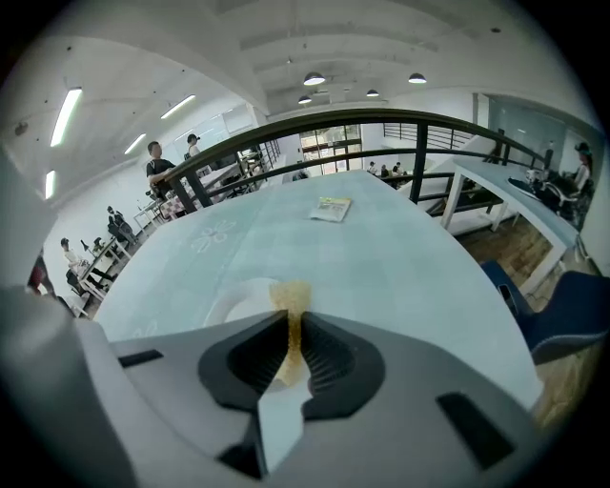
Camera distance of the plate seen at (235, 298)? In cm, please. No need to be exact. 21 cm
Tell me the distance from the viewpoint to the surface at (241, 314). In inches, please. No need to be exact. 8 in
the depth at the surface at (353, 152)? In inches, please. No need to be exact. 27 in
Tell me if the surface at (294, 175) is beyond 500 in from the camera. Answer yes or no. no
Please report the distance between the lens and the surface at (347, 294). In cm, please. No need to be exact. 18 cm
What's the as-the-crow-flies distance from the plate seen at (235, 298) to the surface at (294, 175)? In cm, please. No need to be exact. 753 cm
